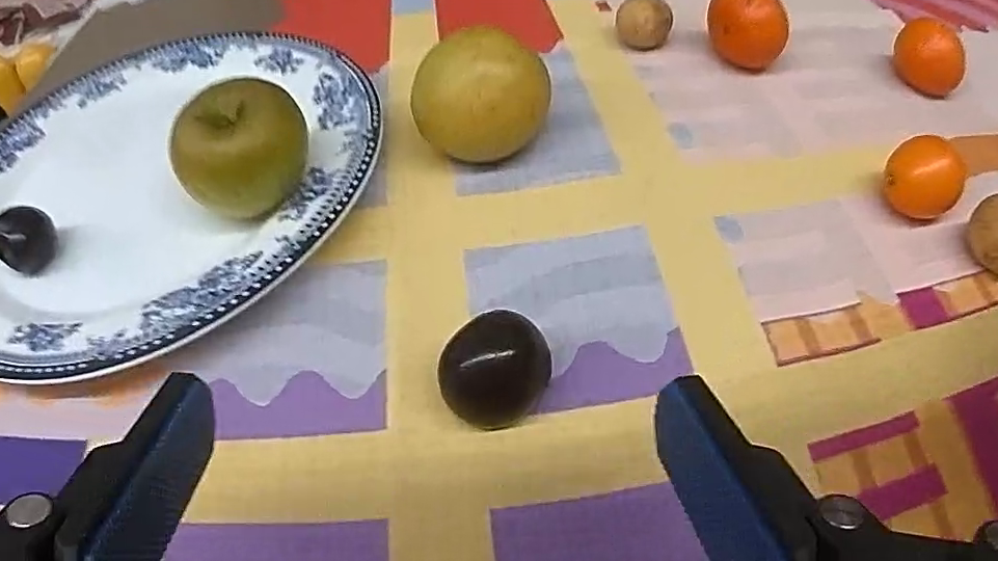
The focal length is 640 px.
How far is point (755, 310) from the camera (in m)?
0.173
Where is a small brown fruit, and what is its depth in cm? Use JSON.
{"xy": [646, 18], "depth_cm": 27.1}
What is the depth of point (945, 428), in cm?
13.1
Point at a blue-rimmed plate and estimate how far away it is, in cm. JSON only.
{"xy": [150, 271], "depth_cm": 20.8}
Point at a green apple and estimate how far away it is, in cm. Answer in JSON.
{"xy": [242, 135], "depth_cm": 19.5}
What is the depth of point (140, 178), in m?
0.250
